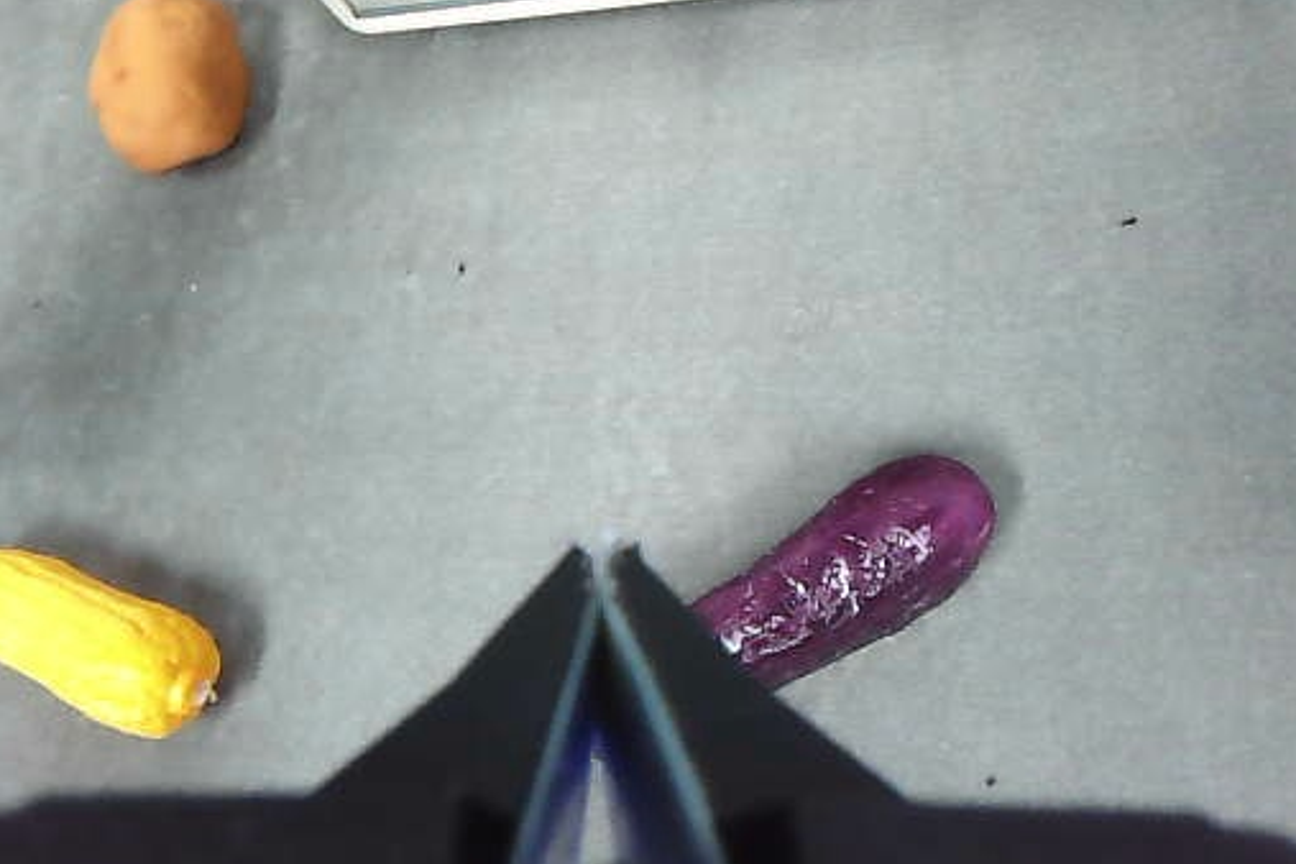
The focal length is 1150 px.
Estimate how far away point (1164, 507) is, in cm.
35.5
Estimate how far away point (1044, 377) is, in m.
0.380
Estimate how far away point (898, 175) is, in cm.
42.1
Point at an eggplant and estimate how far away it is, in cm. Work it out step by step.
Position in the image: (901, 538)
Endpoints: (816, 517), (899, 627)
Apparent size = √((899 - 816)² + (627 - 517)²) = 138 px
True size ≈ 3.9 cm
Distance from the camera = focal length × true size / apparent size = 1150 × 3.9 / 138 = 32.5 cm
